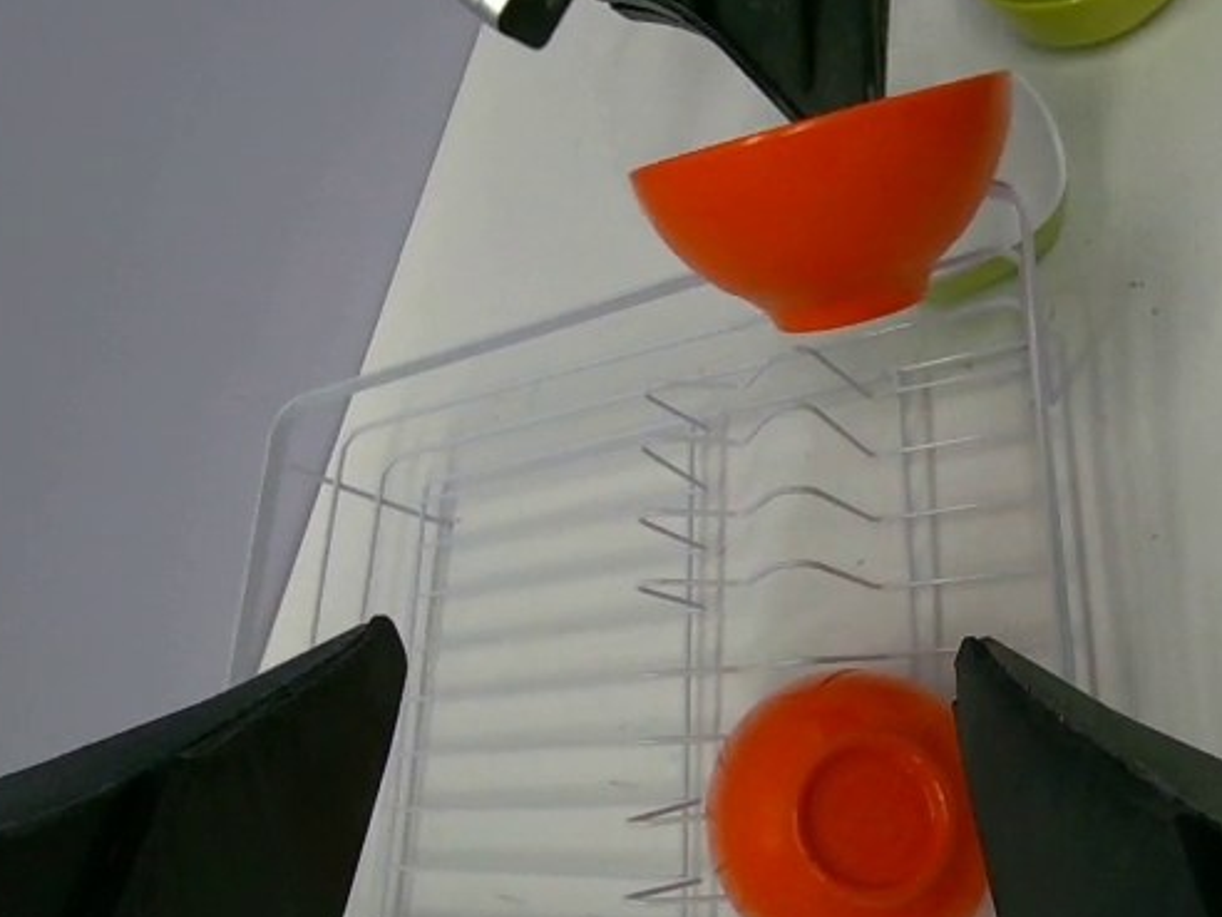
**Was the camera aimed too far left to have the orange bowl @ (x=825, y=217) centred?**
Yes.

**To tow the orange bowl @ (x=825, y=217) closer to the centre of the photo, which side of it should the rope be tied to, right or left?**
Left.

